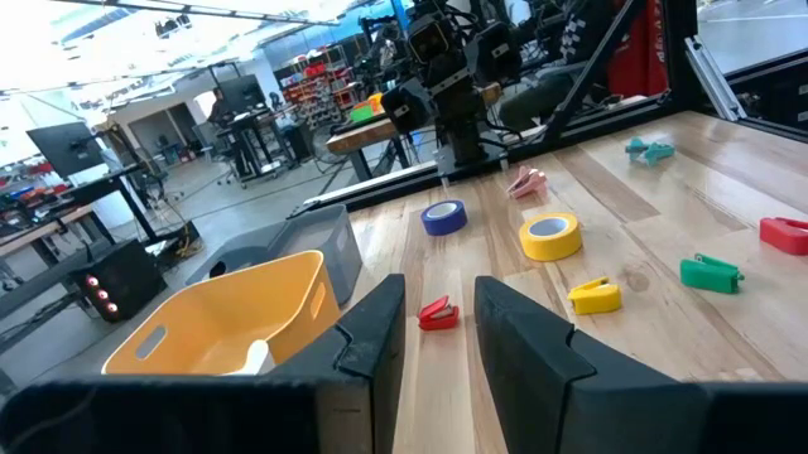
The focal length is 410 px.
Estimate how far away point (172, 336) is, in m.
0.45
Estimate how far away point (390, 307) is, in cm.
8.4
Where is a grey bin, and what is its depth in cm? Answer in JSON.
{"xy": [256, 245], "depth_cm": 65.4}
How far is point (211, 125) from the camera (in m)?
4.85
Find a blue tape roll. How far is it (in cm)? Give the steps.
Position in the image: (445, 220)
Opposite edges: (424, 223), (465, 212)
Size in pixels = √((465 - 424)² + (223 - 212)²) = 42 px
Real size ≈ 6.0 cm
Depth = focal length · real size / size in pixels = 410 · 6.0 / 42 = 58.6 cm
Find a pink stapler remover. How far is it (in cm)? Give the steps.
Position in the image: (532, 180)
Opposite edges: (521, 196), (537, 170)
Size in pixels = √((537 - 521)² + (196 - 170)²) = 31 px
Real size ≈ 4.6 cm
Depth = focal length · real size / size in pixels = 410 · 4.6 / 31 = 60.8 cm
